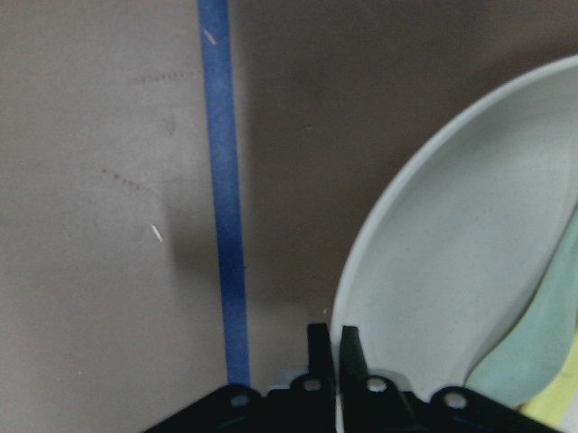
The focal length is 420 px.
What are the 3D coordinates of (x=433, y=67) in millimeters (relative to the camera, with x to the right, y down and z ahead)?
(52, -57, 160)

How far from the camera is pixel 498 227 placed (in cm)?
17.3

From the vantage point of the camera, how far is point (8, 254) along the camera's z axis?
6.59 inches

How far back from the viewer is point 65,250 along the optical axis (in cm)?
16.9

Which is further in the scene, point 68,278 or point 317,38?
point 68,278

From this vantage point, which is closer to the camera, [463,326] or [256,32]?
[256,32]

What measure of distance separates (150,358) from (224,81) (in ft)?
0.413

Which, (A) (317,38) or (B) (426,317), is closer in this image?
(A) (317,38)

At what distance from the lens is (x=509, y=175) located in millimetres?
166

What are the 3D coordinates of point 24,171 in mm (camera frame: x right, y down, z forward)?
(-102, -16, 157)

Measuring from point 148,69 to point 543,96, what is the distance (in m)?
0.141

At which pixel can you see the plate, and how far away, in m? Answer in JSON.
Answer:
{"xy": [452, 253], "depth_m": 0.175}

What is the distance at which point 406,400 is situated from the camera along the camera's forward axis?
4.04 inches

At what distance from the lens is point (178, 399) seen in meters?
0.199

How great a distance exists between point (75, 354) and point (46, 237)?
56mm

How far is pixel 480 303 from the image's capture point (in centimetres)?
18.5

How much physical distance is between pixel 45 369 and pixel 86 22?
14.7cm

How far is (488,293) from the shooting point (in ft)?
0.602
